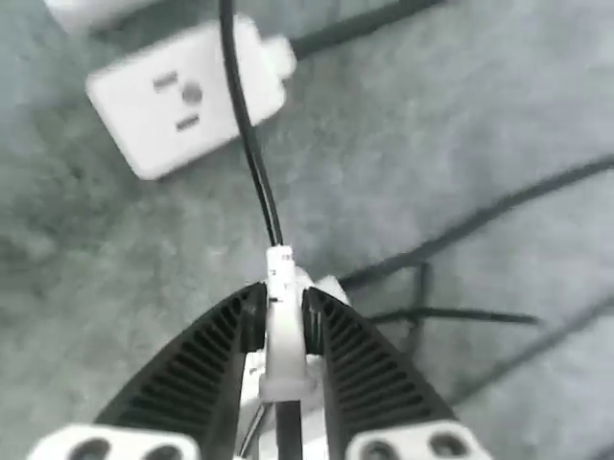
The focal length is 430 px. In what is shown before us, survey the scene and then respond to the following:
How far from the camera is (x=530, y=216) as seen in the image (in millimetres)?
177

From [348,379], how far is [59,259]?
109 millimetres

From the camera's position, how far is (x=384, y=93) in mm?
159

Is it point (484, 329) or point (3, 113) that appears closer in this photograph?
point (3, 113)

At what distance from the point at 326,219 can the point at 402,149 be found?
0.128ft

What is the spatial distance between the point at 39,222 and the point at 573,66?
0.205 meters

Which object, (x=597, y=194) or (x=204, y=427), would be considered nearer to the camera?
(x=204, y=427)

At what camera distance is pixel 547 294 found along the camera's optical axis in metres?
0.183

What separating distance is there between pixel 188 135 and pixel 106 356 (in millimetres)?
85

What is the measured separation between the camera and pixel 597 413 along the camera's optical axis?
196 mm

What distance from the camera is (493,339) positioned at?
0.595 ft

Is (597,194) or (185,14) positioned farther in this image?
(597,194)

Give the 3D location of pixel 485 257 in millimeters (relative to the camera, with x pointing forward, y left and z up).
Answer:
(176, -69, -11)

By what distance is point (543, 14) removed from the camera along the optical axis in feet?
0.548

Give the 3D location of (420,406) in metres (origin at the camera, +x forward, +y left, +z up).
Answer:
(0.086, -0.021, -0.035)

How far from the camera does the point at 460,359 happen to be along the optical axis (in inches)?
7.07

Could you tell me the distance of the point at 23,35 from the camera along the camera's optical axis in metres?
0.135
